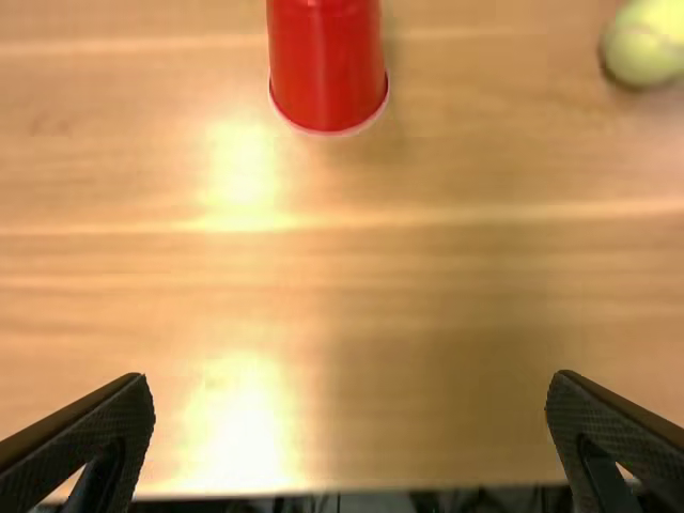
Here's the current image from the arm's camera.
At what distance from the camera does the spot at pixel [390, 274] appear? 11.7 inches
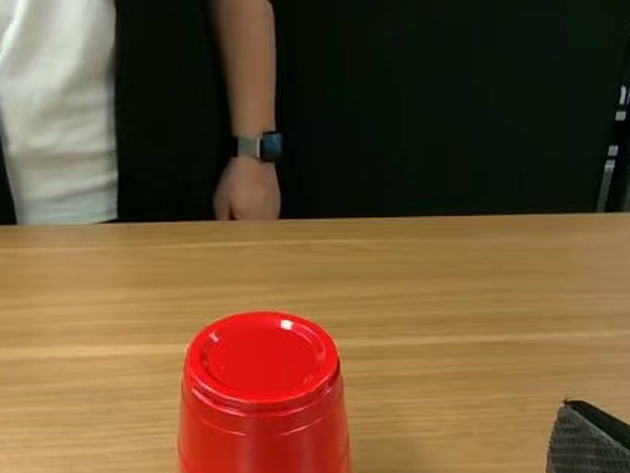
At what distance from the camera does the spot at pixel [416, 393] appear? 15.5 inches
